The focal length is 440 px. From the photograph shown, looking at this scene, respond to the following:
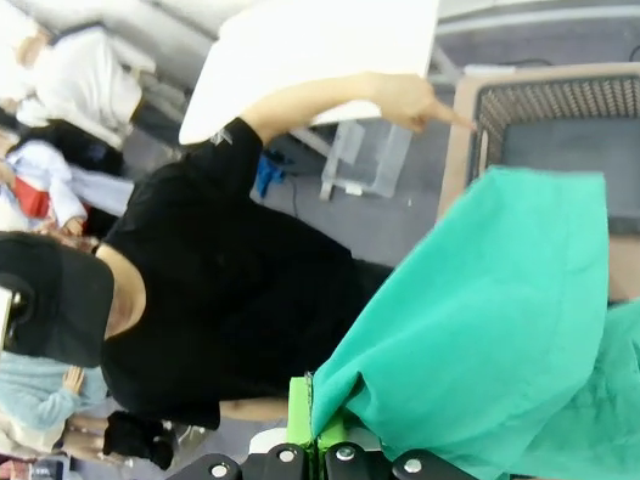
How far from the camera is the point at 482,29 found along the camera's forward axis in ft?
6.308

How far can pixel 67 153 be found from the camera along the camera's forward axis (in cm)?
205.0

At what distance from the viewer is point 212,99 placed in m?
1.656

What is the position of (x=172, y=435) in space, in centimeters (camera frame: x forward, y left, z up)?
(282.8, 105.8, -140.3)

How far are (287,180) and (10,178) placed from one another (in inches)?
62.90

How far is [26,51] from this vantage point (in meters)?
2.196

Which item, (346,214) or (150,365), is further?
(346,214)

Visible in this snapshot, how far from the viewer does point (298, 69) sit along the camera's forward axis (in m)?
1.300

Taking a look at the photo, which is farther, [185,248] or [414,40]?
[414,40]

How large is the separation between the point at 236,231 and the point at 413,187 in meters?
1.383

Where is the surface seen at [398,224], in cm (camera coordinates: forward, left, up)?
(200.6, -36.1, 7.4)

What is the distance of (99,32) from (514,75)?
8.654 ft

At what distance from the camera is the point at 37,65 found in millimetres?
2254

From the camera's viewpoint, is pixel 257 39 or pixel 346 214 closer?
pixel 257 39

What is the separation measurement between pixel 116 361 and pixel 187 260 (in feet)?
0.664

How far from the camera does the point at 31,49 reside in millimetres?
2239

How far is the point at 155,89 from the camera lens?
115.77 inches

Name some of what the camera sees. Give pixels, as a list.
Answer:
- bottoms [493,321]
